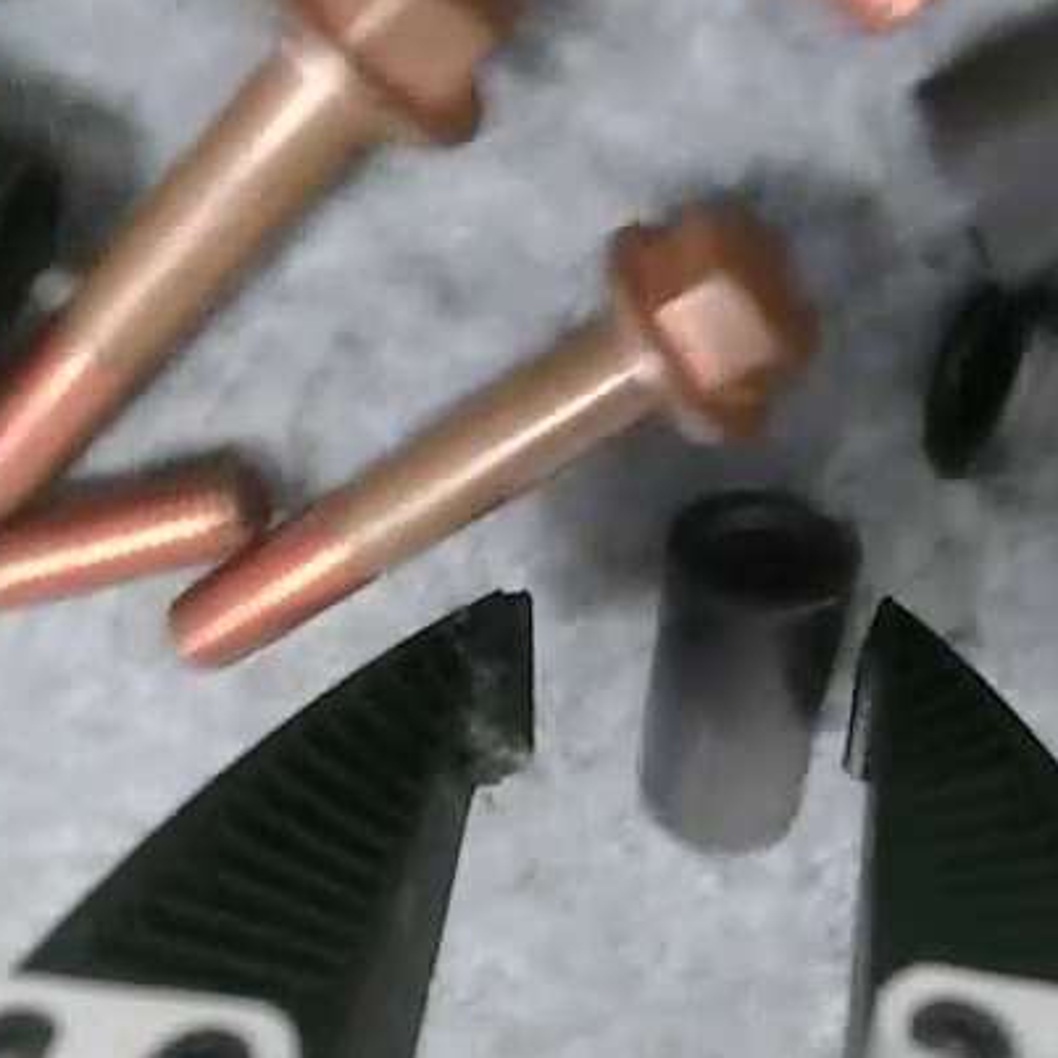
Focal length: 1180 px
1. How far does the short black sleeve at 743,661 extend at its longest?
A. 3.8 centimeters
B. 6.5 centimeters
A. 3.8 centimeters
2. Find the distance between the short black sleeve at 743,661 and the camera.
A. 23.2 centimeters
B. 47.9 centimeters
C. 11.2 centimeters
D. 5.4 centimeters
C. 11.2 centimeters
3. What's the minimum gripper opening that fits around the short black sleeve at 743,661?
1.8 centimeters
4. Where along the depth axis is the bolt at 546,425, counting from the camera?
A. 10.4 centimeters
B. 25.8 centimeters
C. 16.4 centimeters
A. 10.4 centimeters
